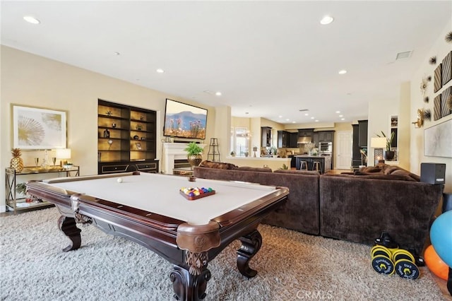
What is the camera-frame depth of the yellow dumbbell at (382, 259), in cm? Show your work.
Edge pixels: (382, 245), (382, 274)
Real span across the view ~ 25.6 cm
Span in the image = 274 - 245 = 29 px
Focal length ~ 210 px
Distance from the camera = focal length * real span / span in the image = 210 * 25.6 / 29 = 185.4 cm
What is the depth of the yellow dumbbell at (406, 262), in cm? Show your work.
Edge pixels: (406, 250), (406, 279)
Real span across the view ~ 25.0 cm
Span in the image = 279 - 250 = 29 px
Distance from the camera = focal length * real span / span in the image = 210 * 25.0 / 29 = 181.0 cm
